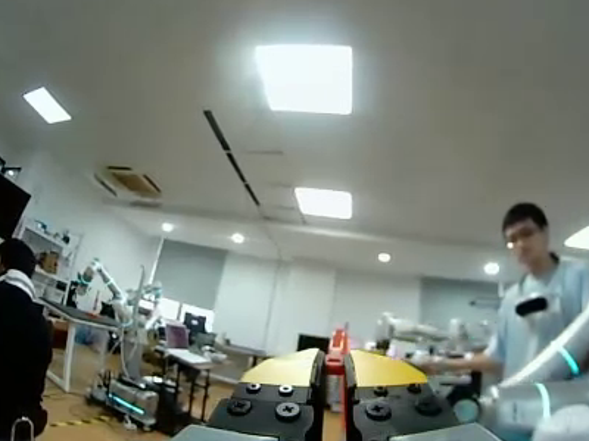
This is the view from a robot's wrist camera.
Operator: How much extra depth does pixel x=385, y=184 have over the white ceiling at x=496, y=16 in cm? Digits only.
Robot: 183
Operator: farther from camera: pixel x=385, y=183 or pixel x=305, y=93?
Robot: pixel x=385, y=183
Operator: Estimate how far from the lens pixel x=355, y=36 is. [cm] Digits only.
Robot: 150
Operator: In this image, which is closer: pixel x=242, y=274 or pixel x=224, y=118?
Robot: pixel x=224, y=118
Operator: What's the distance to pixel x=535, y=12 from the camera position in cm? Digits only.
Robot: 95
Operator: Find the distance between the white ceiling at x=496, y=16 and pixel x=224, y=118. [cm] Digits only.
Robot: 209
